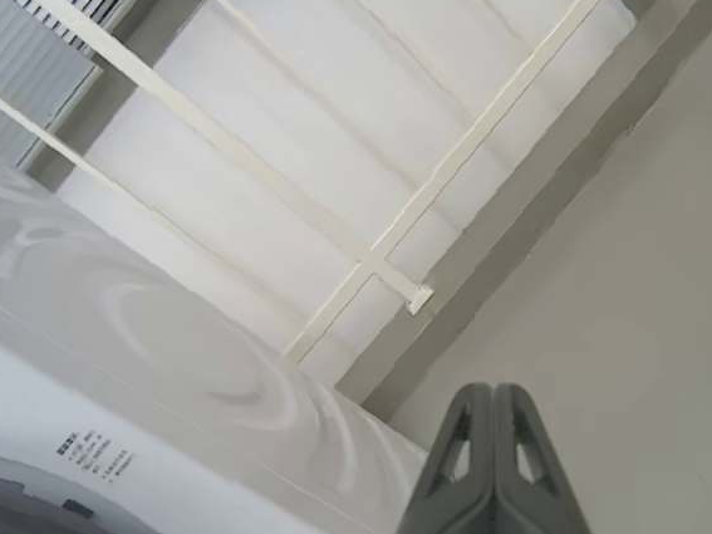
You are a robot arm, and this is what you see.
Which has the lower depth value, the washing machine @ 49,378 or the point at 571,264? Closer: the washing machine @ 49,378
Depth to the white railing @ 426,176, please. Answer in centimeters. About 124.8cm.
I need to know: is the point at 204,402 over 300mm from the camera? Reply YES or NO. YES.
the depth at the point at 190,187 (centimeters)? Estimated at 122.5cm.
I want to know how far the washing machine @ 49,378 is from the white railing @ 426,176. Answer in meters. Just about 0.901m.
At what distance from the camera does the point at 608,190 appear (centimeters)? 103.5cm, roughly.
